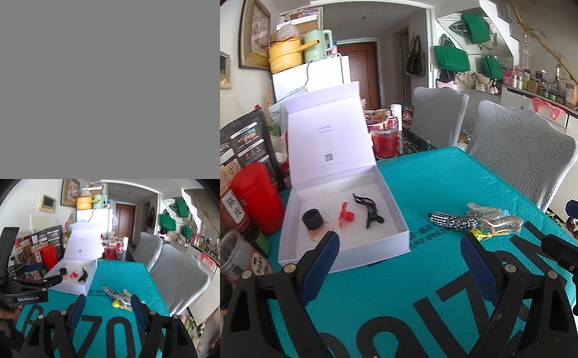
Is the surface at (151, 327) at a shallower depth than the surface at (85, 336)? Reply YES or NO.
YES
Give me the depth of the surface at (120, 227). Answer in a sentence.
From the viewpoint of this photo, the surface at (120, 227) is 358.9cm away.
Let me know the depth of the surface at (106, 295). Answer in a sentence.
The distance between the lens and the surface at (106, 295) is 33.6cm.
